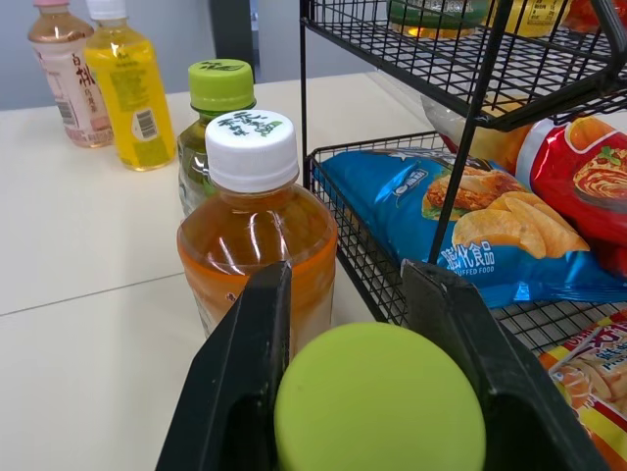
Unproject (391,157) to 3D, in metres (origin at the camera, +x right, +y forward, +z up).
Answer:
(0.052, 0.263, 0.054)

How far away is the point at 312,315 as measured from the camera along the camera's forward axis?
15.4 cm

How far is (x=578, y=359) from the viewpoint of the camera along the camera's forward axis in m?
0.187

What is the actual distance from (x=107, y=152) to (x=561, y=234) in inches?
17.24

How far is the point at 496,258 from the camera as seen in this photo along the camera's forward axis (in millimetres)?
192

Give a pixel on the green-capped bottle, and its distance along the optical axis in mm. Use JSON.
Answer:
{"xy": [381, 402], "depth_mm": 58}

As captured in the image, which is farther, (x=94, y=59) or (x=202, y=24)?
(x=202, y=24)

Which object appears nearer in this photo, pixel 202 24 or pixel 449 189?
pixel 449 189

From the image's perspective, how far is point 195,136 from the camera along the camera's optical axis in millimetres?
191

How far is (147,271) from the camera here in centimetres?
28.7

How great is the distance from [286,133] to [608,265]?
0.197m

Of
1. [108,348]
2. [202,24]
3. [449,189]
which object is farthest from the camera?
[202,24]

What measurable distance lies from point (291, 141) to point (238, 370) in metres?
0.084

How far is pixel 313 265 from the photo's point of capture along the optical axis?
139mm

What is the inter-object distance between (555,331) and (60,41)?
1.616 ft

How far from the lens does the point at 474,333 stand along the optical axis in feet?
0.219

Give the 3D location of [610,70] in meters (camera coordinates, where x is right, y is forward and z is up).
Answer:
(0.069, 0.088, 0.038)

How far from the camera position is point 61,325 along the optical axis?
0.816 feet
